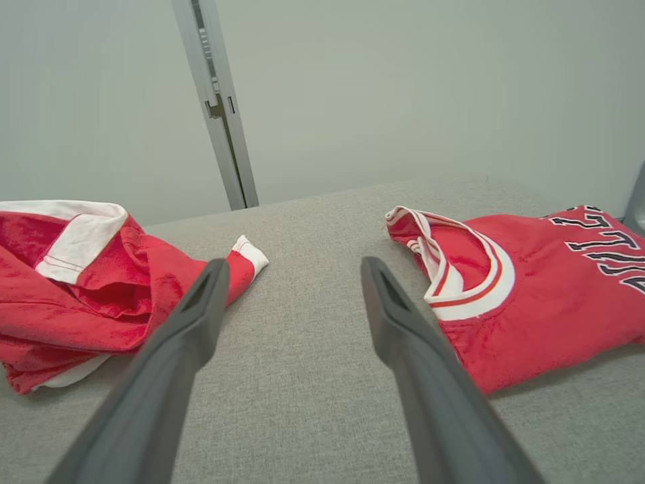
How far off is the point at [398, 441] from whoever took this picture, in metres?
~0.200 m
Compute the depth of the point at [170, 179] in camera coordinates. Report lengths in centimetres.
~74.6 cm
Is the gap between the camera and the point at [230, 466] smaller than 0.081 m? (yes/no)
no
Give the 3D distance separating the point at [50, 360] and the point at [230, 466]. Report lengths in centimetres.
~15.6 cm
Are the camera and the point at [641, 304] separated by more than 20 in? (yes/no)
no
